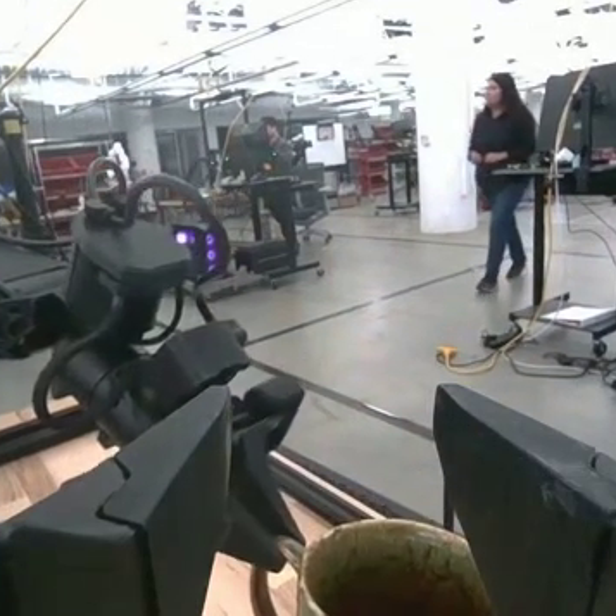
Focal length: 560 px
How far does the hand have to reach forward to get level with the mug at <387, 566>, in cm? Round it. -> Roughly 14 centimetres.
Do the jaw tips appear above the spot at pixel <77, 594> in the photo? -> Yes.
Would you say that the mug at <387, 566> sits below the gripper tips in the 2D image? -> Yes.
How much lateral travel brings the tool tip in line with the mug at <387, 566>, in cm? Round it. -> 5 centimetres right or so.
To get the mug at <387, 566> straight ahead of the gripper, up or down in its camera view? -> Head down to aim at the mug at <387, 566>.
